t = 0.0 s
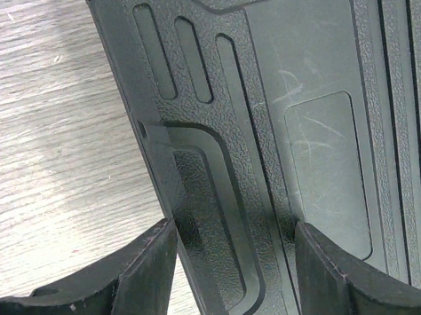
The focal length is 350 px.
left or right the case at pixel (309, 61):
Right
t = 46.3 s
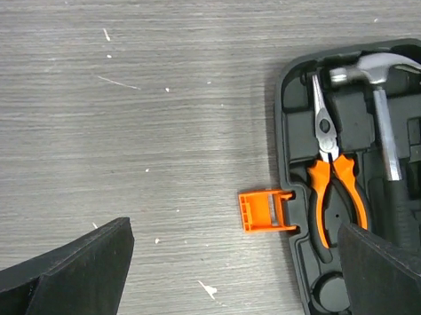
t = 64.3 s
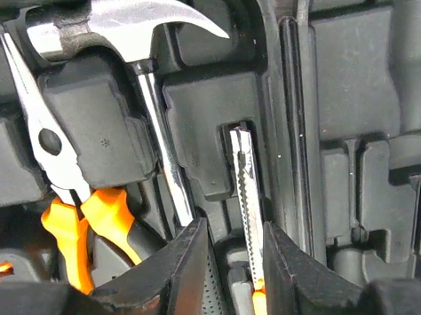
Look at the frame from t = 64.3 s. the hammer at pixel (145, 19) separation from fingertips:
9 centimeters
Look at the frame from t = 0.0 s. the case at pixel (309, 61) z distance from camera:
13 centimeters
